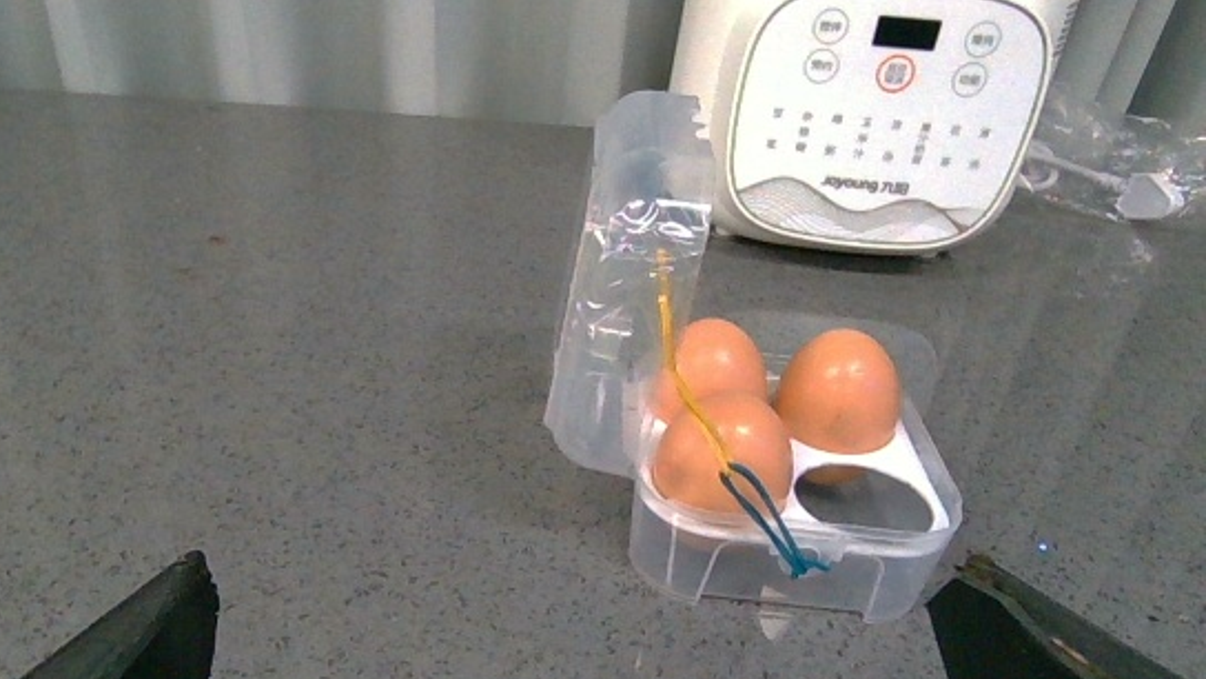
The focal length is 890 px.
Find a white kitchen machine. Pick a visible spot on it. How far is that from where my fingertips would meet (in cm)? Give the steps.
Where the fingertips would meet: at (572, 588), depth ≈ 10.2 cm
White kitchen machine: at (879, 9), depth ≈ 44.4 cm
Ahead = object depth - fingertip depth = 44.4 - 10.2 = 34.2 cm
Right of the fingertips ≈ 18.5 cm
Down from the fingertips ≈ -21.9 cm
Distance = sqrt(ahead^2 + right^2 + down^2) = sqrt(34.2^2 + 18.5^2 + (-21.9)^2) = 44.6 cm
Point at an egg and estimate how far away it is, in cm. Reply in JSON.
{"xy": [686, 467], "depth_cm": 27.5}
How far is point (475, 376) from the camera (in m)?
0.40
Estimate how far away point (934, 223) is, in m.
0.49
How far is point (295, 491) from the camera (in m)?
0.33
